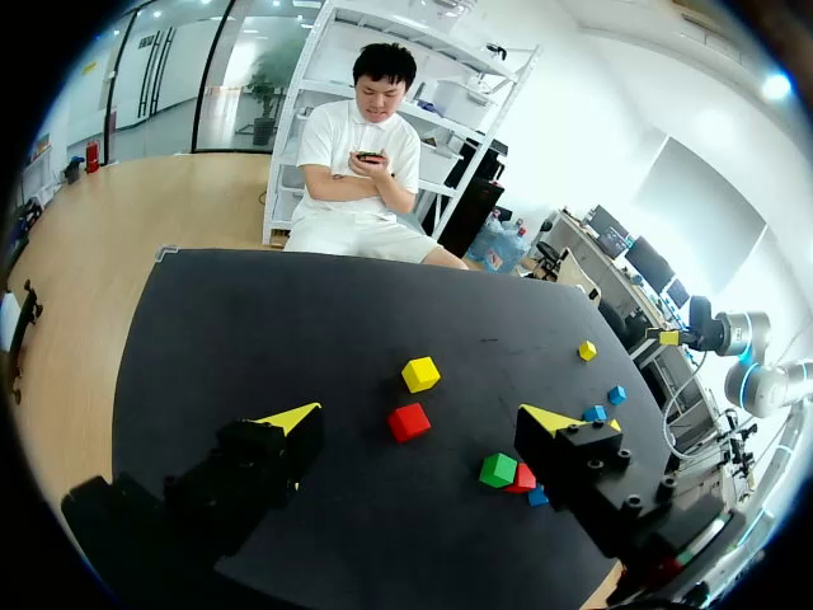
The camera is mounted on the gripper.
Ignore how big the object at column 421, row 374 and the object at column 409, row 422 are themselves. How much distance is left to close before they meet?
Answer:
approximately 0.027 m
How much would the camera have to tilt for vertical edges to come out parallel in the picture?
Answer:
approximately 41 degrees
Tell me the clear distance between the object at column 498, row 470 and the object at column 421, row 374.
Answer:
approximately 0.111 m
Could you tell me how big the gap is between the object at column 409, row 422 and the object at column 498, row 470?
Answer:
approximately 0.085 m
